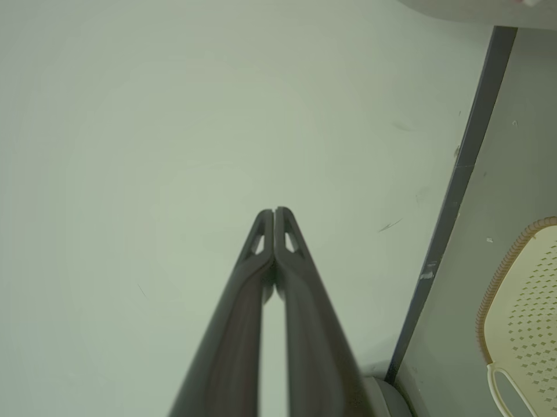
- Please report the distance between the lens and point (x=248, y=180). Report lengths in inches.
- around 23.4 in
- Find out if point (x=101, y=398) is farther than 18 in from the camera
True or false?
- true
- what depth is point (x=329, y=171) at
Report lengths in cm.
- around 60.6 cm
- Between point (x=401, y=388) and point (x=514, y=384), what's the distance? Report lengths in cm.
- around 84.3 cm
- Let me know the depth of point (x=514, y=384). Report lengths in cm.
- around 42.7 cm
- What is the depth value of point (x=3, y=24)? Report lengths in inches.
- around 14.3 in
